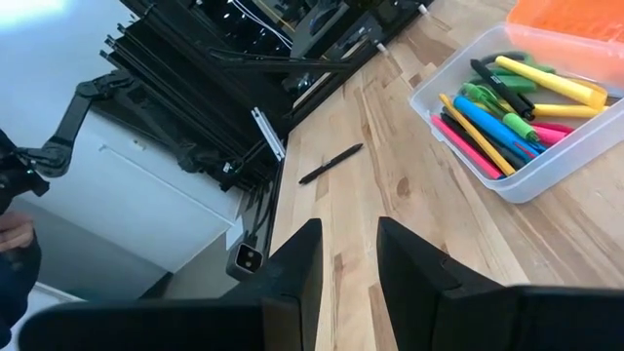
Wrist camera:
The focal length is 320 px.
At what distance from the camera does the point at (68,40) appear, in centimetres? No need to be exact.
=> ~275 centimeters.
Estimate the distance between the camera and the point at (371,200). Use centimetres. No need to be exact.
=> ~40 centimeters.
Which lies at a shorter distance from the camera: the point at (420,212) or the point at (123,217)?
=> The point at (420,212).
